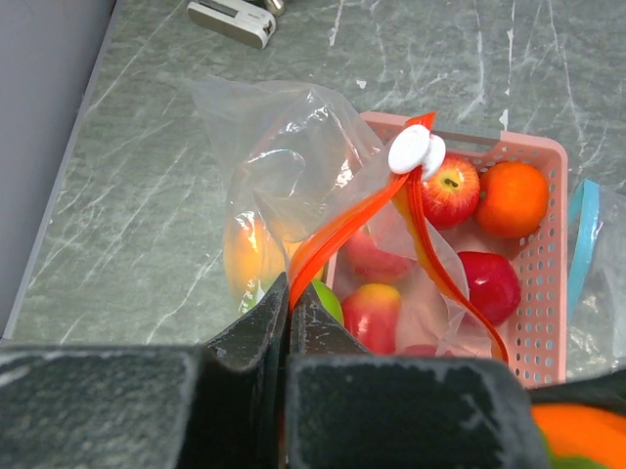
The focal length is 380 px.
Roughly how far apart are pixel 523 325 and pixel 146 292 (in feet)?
1.281

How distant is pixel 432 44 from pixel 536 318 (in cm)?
34.9

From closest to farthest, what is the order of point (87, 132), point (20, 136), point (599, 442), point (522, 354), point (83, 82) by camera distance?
point (599, 442)
point (522, 354)
point (20, 136)
point (87, 132)
point (83, 82)

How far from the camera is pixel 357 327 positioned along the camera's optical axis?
0.348 metres

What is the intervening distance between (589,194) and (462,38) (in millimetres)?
264

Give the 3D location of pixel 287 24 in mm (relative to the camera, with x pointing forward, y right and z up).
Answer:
(485, -32, 271)

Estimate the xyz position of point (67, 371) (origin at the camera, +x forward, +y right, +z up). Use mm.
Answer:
(33, -21, -12)

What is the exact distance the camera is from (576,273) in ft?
1.113

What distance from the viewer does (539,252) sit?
37.3 cm

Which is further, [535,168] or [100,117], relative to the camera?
[100,117]

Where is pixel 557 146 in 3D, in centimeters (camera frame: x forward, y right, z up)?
(36.3, 23.5, 8.7)

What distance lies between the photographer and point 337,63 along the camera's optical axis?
0.474 meters

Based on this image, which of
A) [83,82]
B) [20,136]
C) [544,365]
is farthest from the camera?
[83,82]

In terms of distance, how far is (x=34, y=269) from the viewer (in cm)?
41.6

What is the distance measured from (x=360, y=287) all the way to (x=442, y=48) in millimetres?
330

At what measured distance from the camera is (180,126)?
453mm

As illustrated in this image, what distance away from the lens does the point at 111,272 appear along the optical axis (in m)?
0.415

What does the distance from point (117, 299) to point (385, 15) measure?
18.63 inches

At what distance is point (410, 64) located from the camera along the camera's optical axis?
0.474 m

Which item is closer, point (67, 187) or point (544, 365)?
point (544, 365)

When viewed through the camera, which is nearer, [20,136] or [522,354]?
[522,354]

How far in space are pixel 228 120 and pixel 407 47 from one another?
9.57 inches

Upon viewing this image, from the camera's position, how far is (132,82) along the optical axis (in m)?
0.465
